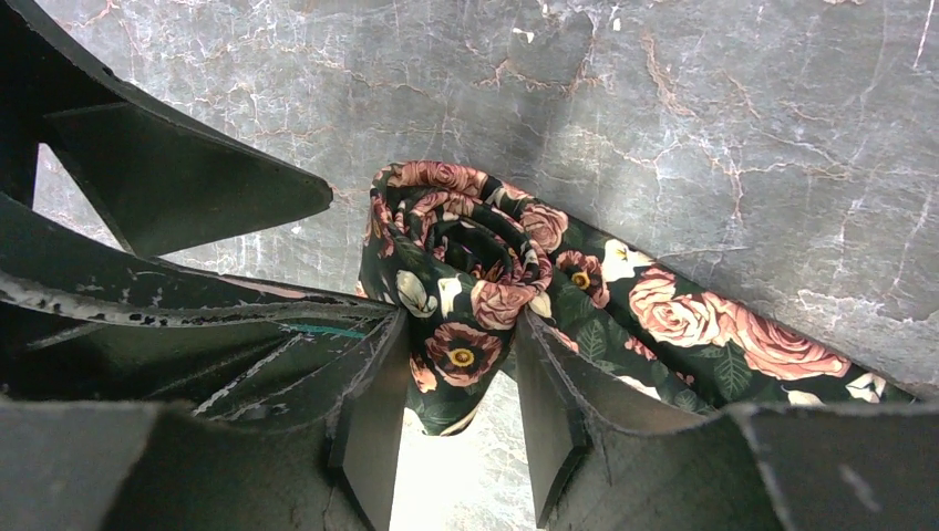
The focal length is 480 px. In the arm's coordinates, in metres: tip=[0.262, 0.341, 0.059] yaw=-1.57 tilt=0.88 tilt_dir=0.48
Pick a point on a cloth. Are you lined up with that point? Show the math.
Cloth: at (477, 253)
Going straight down, the gripper lands at: (462, 320)
Offset right in the picture: about -0.008 m (as if seen from straight overhead; perspective puts the point's pixel right of the landing spot)
Offset up in the picture: about 0.019 m
Picture right, in the arm's axes = (cos(yaw), sin(yaw)) = (cos(-1.57), sin(-1.57)) = (0.001, -1.000)
Picture up, in the arm's axes = (-sin(yaw), cos(yaw)) = (1.000, 0.001)
Move = offset right * picture right + offset up * picture up = -0.008 * (0.001, -1.000) + 0.019 * (1.000, 0.001) = (0.019, 0.008) m
Goal = tip + move = (0.262, 0.341) + (0.019, 0.008) = (0.281, 0.349) m
Distance to move = sqrt(0.019^2 + 0.008^2) = 0.021 m
Lined up (within 0.02 m)? 0.021 >= 0.02, so no
